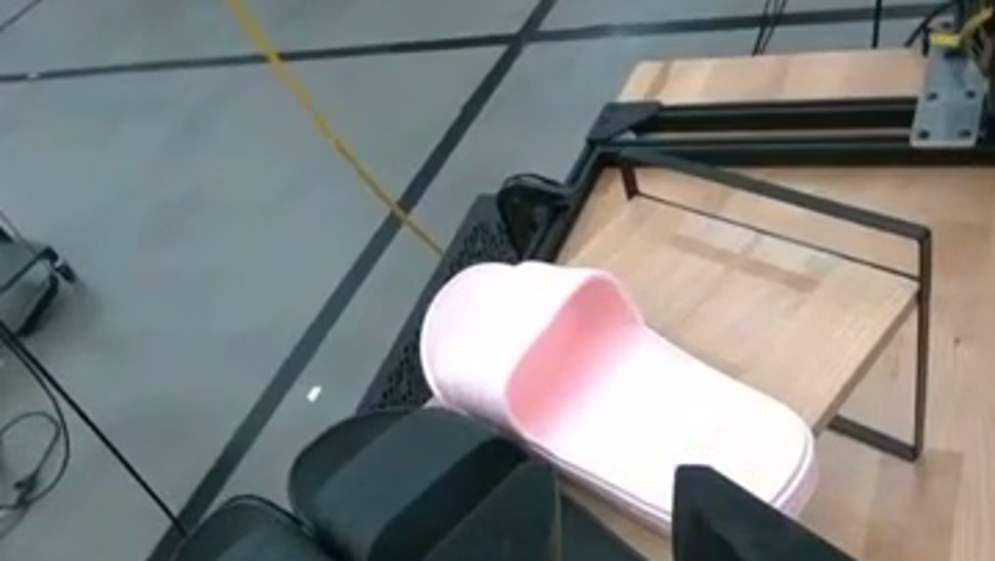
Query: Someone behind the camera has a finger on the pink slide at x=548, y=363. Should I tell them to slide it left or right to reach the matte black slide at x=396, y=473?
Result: Left.
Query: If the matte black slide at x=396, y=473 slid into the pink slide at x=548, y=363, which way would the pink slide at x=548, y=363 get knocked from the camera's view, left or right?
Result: Right.
